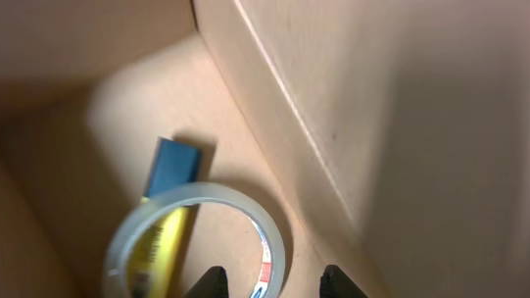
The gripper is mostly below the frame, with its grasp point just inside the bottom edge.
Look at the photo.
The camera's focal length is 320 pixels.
Prompt: Distance of the tape roll from the gripper fingertips, in cm?
Response: 8.7

